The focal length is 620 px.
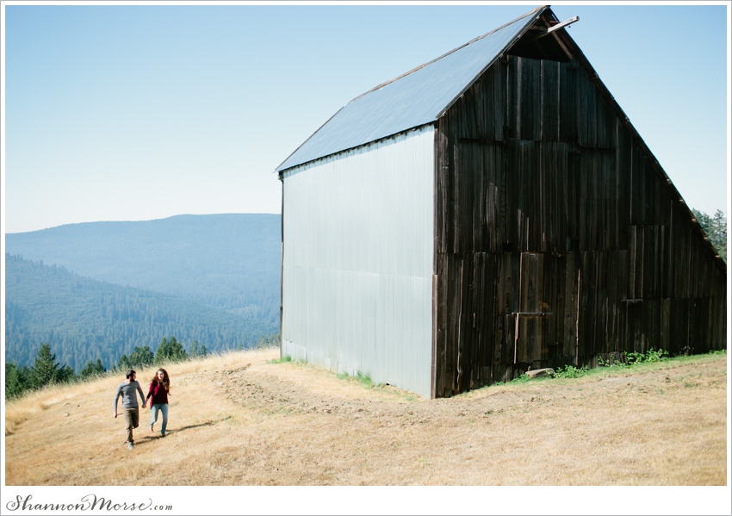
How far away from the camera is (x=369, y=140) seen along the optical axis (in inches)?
698

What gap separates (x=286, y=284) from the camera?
80.6ft

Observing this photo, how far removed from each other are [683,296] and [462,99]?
9455 millimetres

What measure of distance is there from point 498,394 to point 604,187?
685cm

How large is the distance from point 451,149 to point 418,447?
724cm

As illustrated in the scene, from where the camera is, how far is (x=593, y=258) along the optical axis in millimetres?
17188

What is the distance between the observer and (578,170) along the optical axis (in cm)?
1692

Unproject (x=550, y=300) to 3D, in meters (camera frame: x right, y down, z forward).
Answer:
(4.89, 1.12, 16.45)

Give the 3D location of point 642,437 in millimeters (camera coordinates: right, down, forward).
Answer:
(4971, 3216, 11148)

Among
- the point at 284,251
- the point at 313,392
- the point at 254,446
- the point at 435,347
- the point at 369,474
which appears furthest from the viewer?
the point at 284,251

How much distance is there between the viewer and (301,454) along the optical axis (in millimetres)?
11680

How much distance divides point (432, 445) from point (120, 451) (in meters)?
6.64

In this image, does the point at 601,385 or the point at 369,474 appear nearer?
the point at 369,474

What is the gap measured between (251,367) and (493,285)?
37.6 ft

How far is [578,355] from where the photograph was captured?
16812 mm

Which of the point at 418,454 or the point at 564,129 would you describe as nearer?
the point at 418,454

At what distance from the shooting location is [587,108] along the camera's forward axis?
1702cm

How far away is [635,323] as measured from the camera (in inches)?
703

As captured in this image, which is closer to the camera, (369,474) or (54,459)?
(369,474)

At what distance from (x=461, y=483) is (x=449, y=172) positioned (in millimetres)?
7835

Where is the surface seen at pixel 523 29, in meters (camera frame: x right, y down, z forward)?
(4.02, -5.84, 15.89)

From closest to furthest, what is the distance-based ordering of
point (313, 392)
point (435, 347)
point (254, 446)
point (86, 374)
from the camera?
point (254, 446) → point (435, 347) → point (313, 392) → point (86, 374)

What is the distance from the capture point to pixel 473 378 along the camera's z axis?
1541 centimetres
